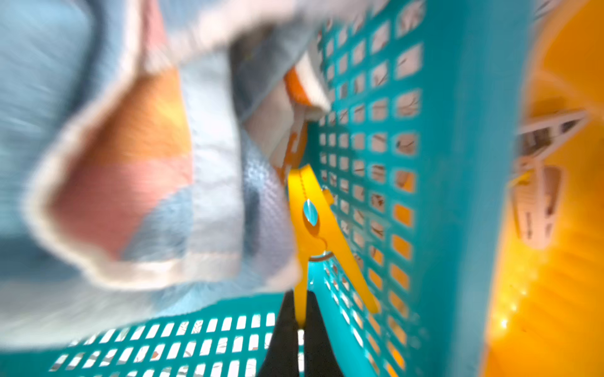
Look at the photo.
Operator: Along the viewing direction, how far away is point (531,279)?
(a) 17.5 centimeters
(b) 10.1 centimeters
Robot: a
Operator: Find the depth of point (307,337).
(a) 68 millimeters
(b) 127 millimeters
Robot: a
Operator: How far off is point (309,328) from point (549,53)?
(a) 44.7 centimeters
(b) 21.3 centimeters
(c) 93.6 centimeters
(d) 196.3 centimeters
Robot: b
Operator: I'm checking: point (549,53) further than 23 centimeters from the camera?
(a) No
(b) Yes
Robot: a
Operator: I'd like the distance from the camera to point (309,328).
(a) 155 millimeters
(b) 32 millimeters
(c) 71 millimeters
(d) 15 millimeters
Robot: c
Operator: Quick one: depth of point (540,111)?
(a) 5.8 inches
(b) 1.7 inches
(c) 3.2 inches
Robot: a
